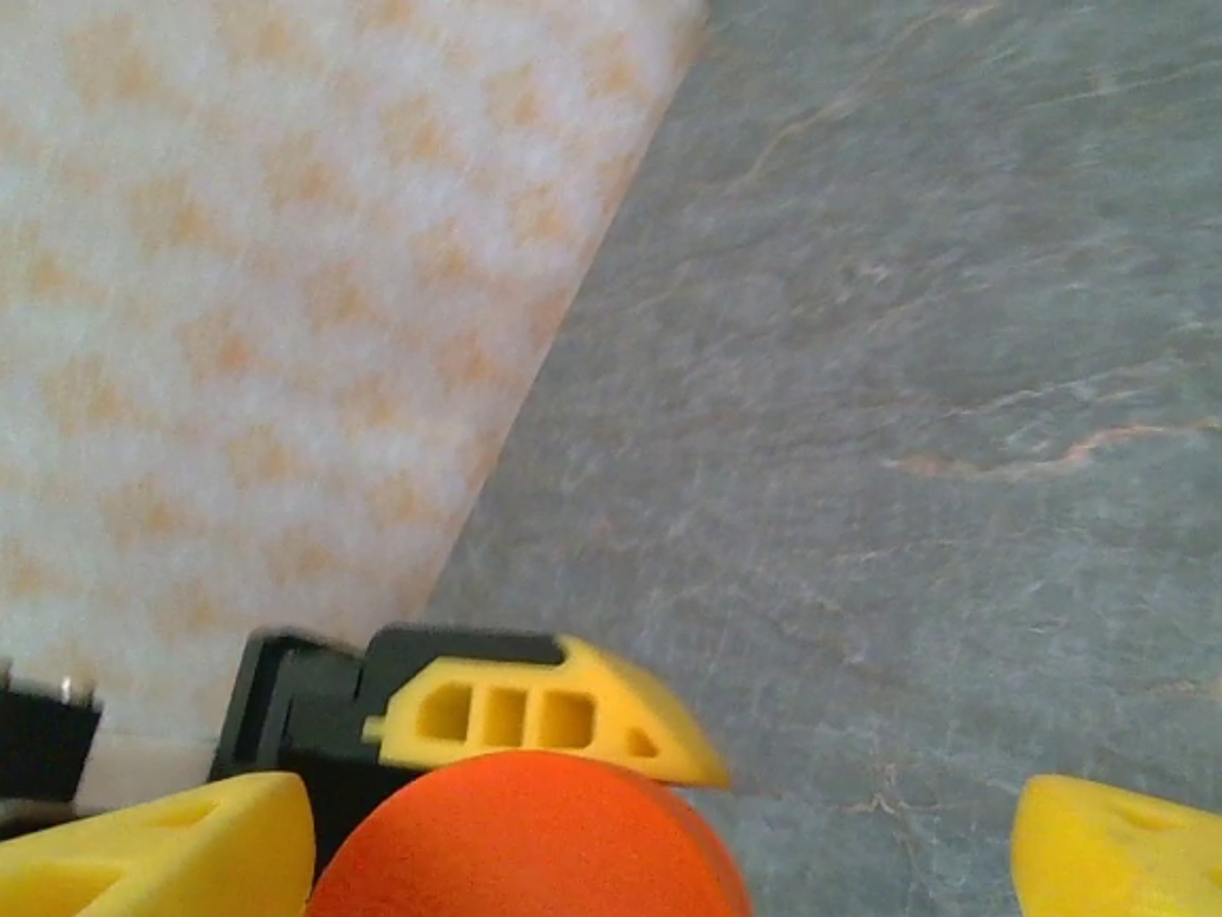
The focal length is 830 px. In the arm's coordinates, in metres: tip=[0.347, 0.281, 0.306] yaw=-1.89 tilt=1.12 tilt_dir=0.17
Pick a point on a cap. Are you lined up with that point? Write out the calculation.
Cap: at (516, 892)
Going straight down, the gripper lands at: (665, 814)
Gap right in the picture ~ -0.011 m
Gap up in the picture ~ -0.009 m
Picture right, in the arm's axes = (cos(yaw), sin(yaw)) = (cos(-1.89), sin(-1.89)) = (-0.314, -0.949)
Picture up, in the arm's axes = (-sin(yaw), cos(yaw)) = (0.949, -0.314)
Move = gap right * picture right + gap up * picture up = -0.011 * (-0.314, -0.949) + (-0.009) * (0.949, -0.314) = (-0.005, 0.013) m
Goal = tip + move = (0.347, 0.281) + (-0.005, 0.013) = (0.342, 0.294) m
Length of the move = sqrt((-0.005)**2 + 0.013**2) = 0.014 m
Lined up (within 0.02 m)? 0.014 < 0.02, so yes
